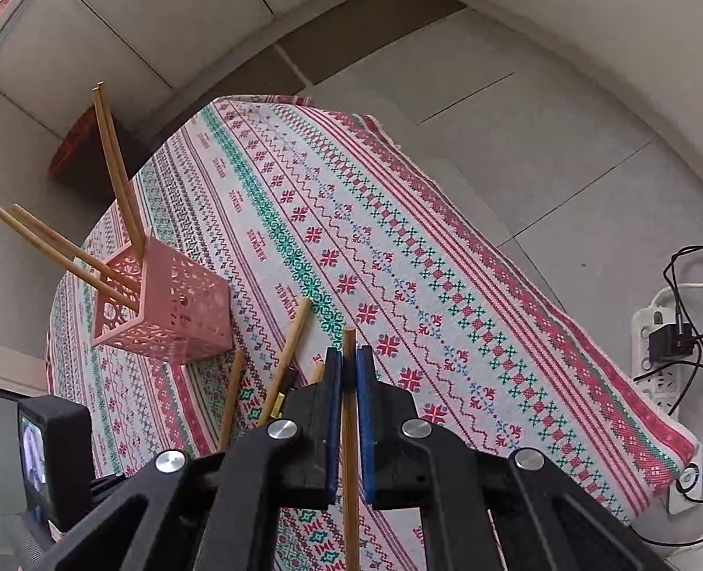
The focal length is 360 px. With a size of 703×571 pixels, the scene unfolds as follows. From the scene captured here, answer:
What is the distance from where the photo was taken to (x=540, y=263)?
46.1 centimetres

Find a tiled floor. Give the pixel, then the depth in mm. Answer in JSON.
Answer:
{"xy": [473, 119], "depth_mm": 582}

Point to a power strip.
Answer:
(664, 382)

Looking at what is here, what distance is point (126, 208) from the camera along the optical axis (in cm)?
20.3

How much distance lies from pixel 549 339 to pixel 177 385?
0.310 m

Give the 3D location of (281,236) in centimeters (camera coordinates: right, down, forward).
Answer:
(-6.1, -4.3, 31.0)

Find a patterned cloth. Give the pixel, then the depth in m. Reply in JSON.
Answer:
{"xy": [414, 265], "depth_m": 0.251}

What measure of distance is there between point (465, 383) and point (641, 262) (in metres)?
0.400

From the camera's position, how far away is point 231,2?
2.520 ft

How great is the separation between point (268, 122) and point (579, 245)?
1.490 ft

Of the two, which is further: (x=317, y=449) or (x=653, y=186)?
(x=653, y=186)

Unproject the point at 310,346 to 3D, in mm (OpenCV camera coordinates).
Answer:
(-30, 45, 264)

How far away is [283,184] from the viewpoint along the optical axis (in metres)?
0.333

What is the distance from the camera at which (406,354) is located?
0.233 m

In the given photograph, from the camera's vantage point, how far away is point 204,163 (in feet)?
1.318

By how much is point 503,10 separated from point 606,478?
33.91 inches

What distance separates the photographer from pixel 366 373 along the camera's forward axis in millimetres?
101

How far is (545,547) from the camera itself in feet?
0.134

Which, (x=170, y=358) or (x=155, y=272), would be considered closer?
(x=155, y=272)

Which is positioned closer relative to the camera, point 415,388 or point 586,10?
point 415,388
